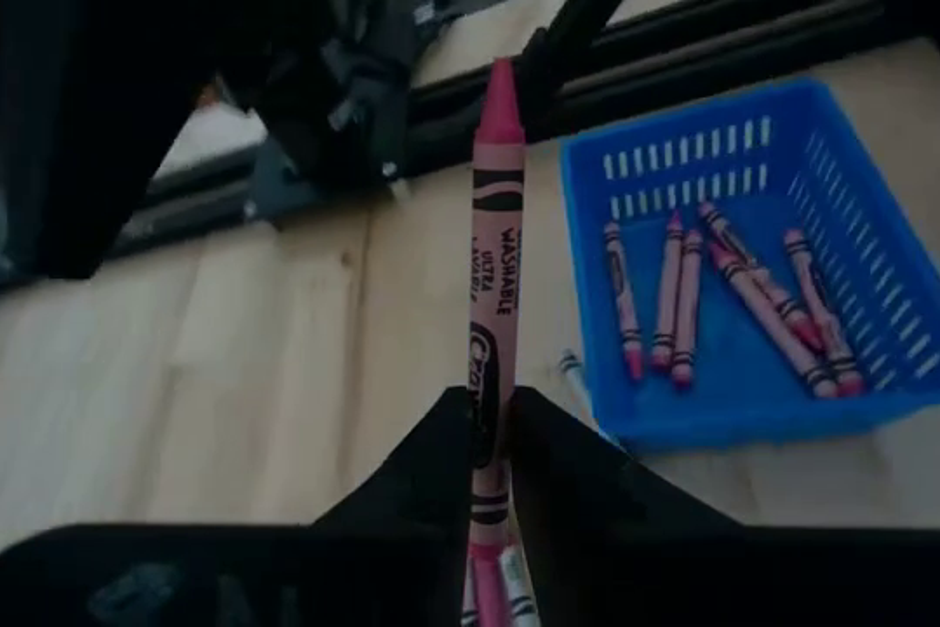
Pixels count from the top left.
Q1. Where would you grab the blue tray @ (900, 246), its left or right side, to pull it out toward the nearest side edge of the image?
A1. Right

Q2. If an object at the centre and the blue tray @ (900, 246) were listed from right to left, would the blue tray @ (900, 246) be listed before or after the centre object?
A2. Before

